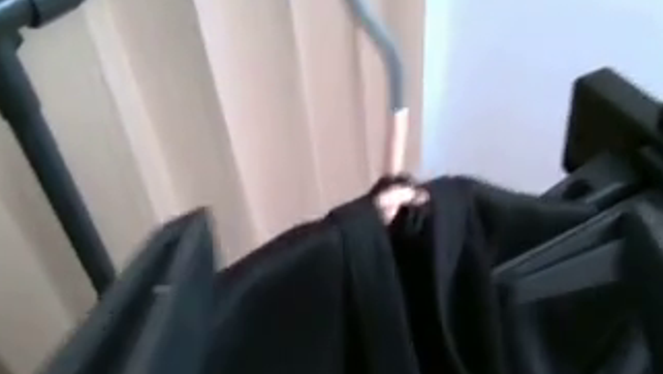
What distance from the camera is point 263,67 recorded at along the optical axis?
0.935 m

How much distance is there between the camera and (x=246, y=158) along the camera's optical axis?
97.4cm

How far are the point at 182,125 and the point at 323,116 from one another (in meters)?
0.365

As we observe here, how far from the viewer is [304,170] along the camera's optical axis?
1153 mm

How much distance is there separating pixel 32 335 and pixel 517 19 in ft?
3.304

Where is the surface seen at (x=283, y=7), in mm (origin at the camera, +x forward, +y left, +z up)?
(928, 62, 239)

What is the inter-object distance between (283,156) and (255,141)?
3.96 inches

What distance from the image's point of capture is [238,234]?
1.022 metres

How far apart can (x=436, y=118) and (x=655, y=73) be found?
1.618ft

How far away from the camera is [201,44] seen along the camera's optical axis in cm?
80.5

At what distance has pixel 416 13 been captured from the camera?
130.1 cm

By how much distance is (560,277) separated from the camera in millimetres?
263

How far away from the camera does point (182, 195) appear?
87.8cm

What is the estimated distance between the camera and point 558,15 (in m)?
1.247

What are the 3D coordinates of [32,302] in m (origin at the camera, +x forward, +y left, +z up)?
(0.751, 0.333, -0.130)

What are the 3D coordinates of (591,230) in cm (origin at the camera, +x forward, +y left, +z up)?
(26.6, -10.6, -1.8)
